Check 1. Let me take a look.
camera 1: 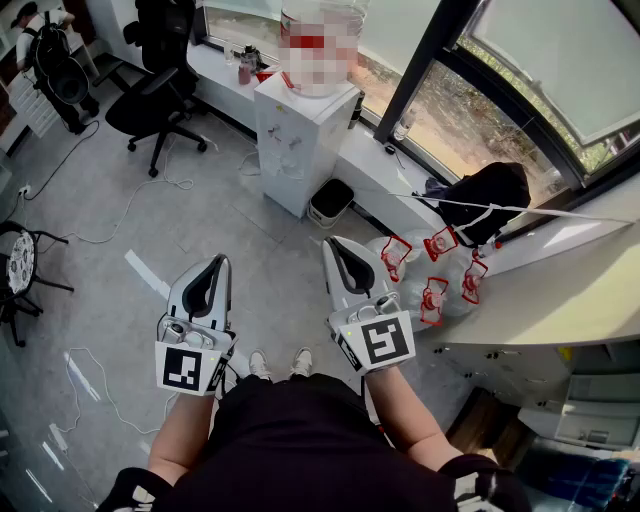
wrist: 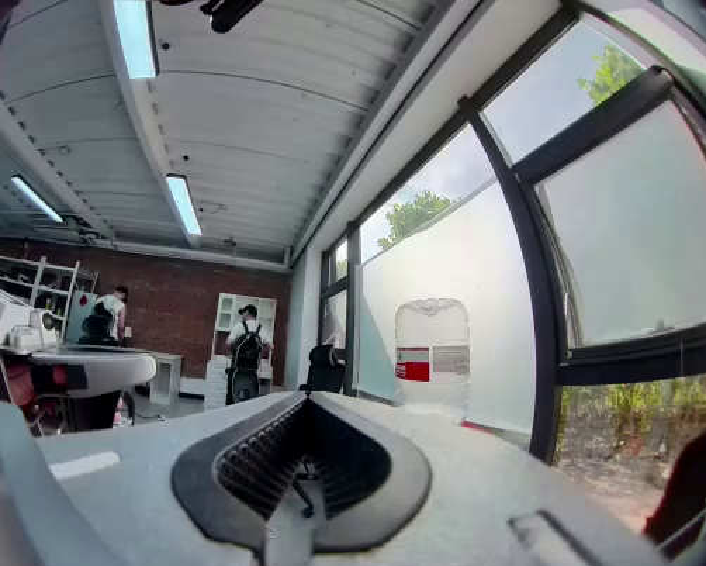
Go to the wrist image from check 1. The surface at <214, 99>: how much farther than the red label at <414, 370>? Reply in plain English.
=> Something like 50 centimetres.
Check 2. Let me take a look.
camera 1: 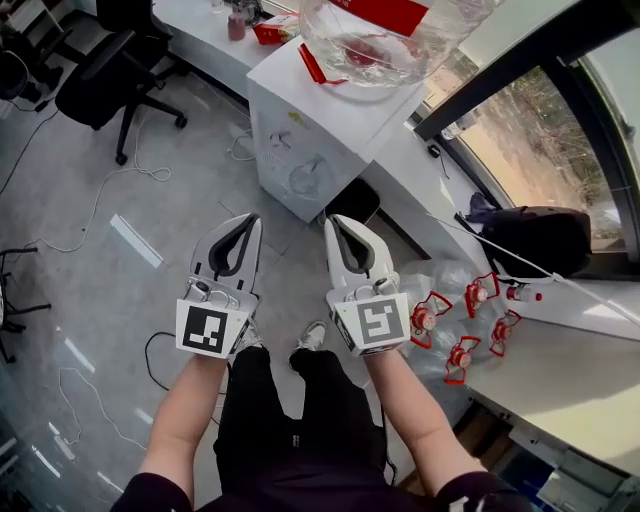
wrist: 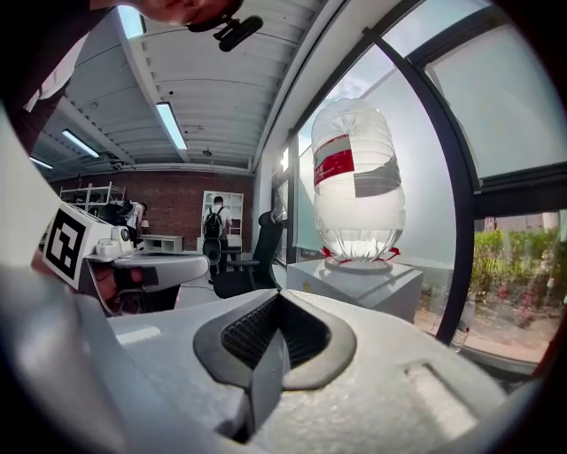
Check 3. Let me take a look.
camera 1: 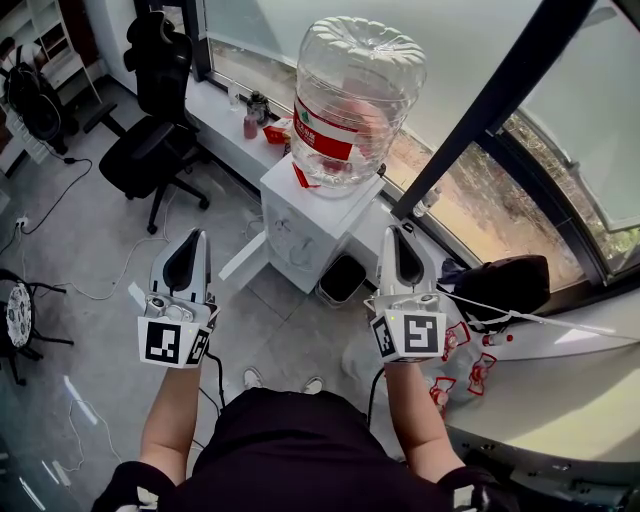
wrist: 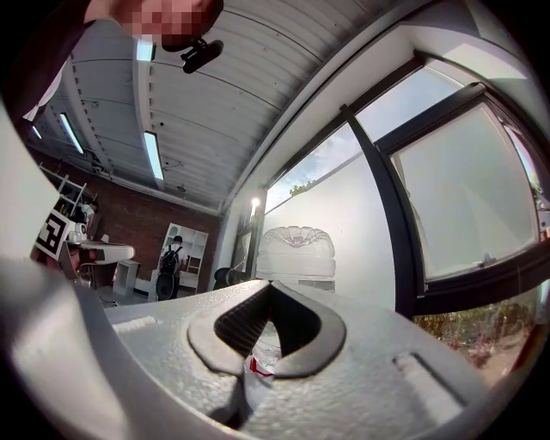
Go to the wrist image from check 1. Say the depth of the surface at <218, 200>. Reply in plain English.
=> The surface at <218, 200> sits about 231 centimetres away.
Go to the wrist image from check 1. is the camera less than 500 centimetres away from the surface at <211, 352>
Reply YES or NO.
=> YES.
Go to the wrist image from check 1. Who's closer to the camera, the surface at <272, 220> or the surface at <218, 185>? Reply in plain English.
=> Closer: the surface at <218, 185>
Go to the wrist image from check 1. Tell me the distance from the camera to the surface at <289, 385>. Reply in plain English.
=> Somewhere near 302 centimetres.
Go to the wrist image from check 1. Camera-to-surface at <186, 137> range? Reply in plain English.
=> Maybe 136 centimetres.
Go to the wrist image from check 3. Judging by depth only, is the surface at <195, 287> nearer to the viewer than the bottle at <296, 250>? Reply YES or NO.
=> NO.
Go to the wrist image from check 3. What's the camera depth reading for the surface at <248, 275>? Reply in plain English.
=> Close to 170 centimetres.
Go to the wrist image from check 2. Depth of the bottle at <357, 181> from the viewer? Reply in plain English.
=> Roughly 25 centimetres.
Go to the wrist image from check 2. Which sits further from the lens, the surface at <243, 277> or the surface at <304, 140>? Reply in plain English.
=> Farther: the surface at <304, 140>
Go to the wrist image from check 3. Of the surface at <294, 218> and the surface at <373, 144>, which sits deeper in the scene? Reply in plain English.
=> The surface at <294, 218> is farther.
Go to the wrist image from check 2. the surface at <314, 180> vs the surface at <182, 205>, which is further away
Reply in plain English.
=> The surface at <182, 205> is further.
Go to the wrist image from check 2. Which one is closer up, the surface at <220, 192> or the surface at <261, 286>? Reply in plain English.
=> I'd say the surface at <261, 286>.
